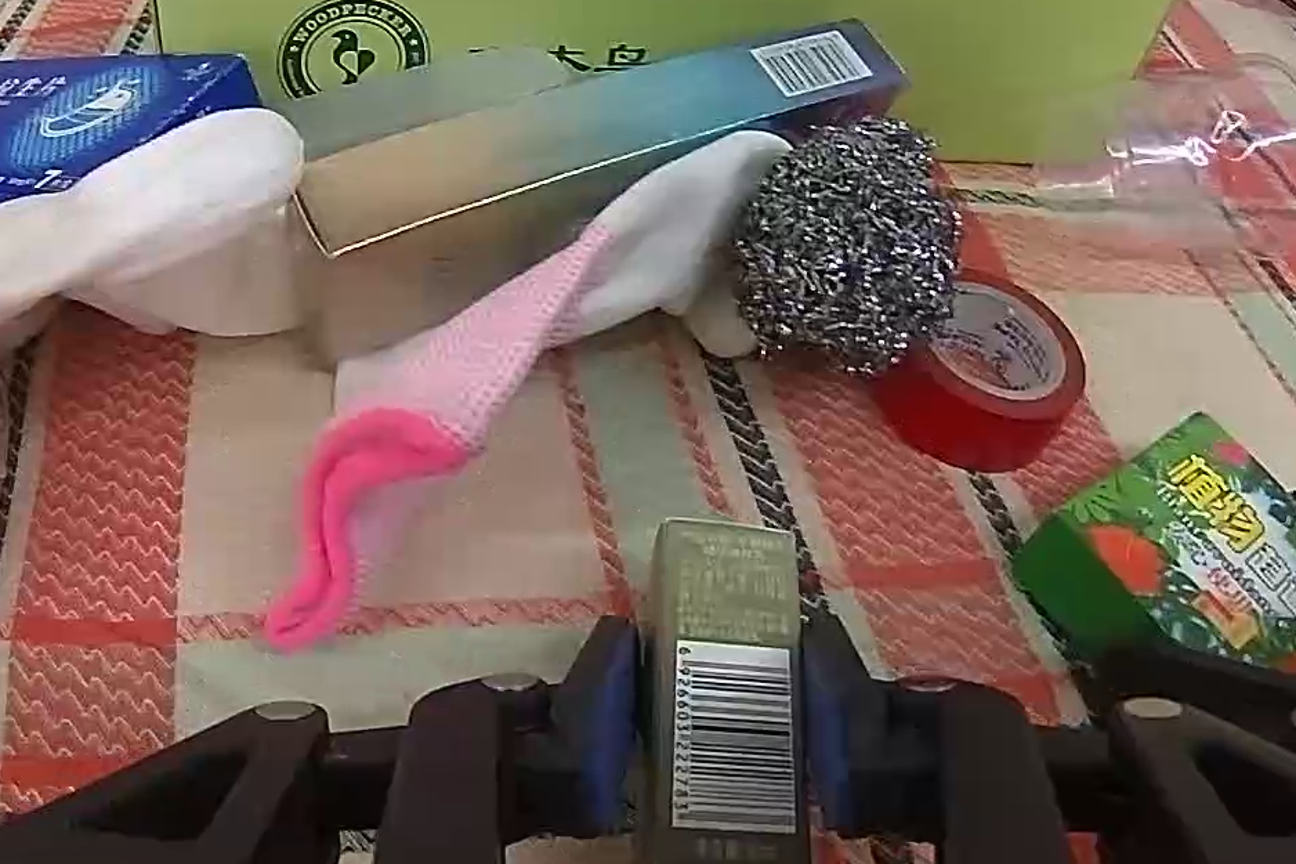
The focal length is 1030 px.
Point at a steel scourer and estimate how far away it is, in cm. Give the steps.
Position in the image: (850, 241)
Opposite edges: (732, 247), (958, 247)
Size in pixels = 958 - 732 = 226 px
Actual size ≈ 4.6 cm
Distance from the camera = focal length · actual size / size in pixels = 1030 · 4.6 / 226 = 21.0 cm
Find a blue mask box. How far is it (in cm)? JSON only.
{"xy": [55, 116], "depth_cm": 18.6}
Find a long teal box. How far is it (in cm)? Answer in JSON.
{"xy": [587, 130], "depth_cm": 19.6}
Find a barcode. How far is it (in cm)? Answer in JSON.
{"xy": [726, 672], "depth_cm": 13.4}
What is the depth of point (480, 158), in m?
0.184
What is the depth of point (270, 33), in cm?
20.7
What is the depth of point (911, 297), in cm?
19.5
